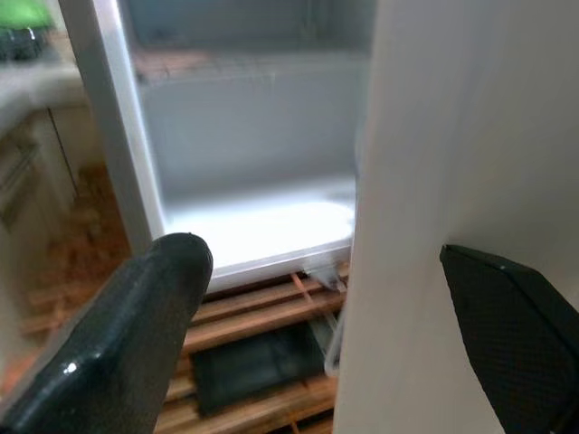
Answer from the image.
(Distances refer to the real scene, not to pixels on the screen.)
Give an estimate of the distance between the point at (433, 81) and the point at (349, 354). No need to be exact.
3 in

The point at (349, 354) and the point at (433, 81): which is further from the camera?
the point at (349, 354)

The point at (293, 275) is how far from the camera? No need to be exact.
17 in

